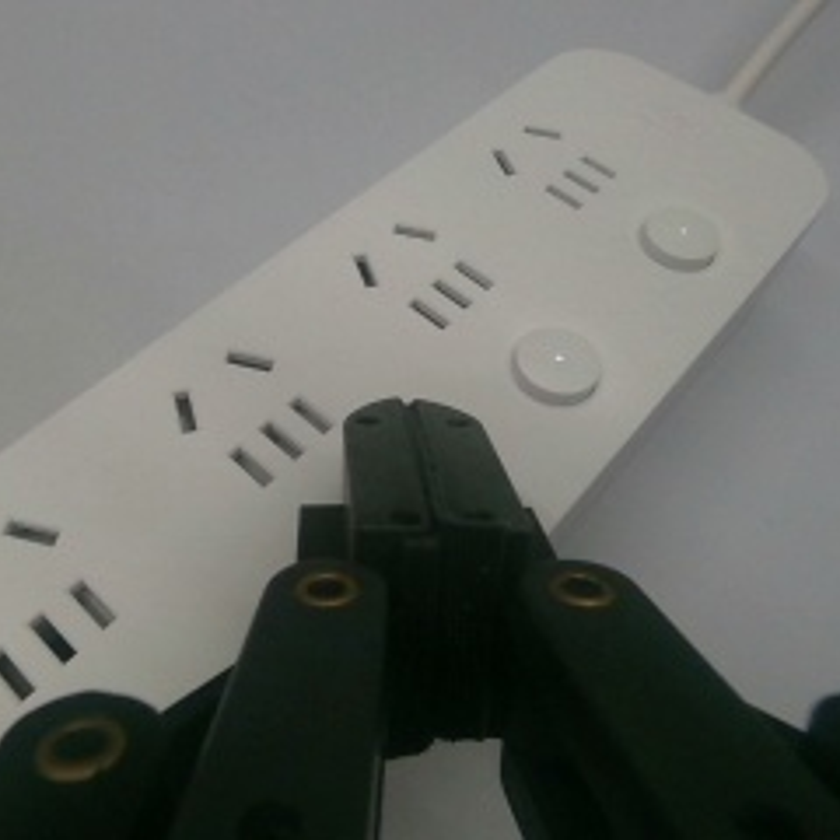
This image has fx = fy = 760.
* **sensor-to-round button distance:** 126 mm
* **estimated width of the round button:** 14 mm
